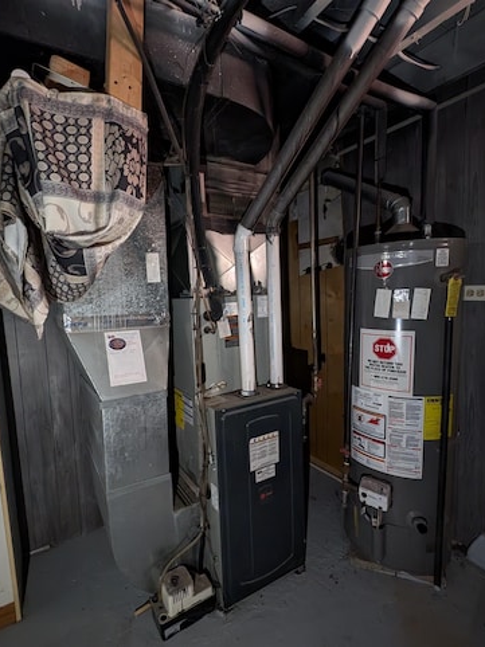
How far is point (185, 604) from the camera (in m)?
1.453
